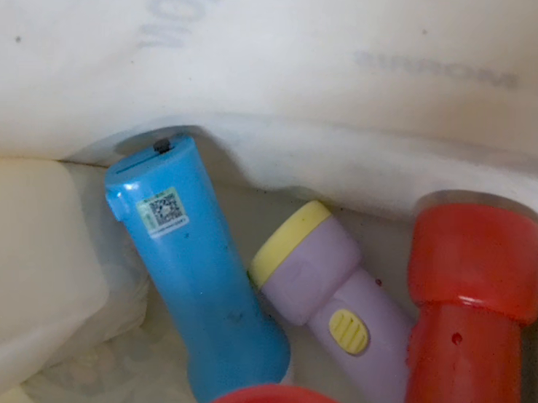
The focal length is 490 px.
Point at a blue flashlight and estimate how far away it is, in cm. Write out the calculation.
Pixel: (161, 196)
Opposite edges: (157, 288), (236, 253)
Apparent size = sqrt((236 - 157)^2 + (288 - 253)^2) = 86 px
Real size: about 3.3 cm
Distance from the camera = focal length * real size / apparent size = 490 * 3.3 / 86 = 18.8 cm
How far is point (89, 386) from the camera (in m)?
0.212
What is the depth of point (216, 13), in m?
0.098
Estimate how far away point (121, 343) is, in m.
0.240
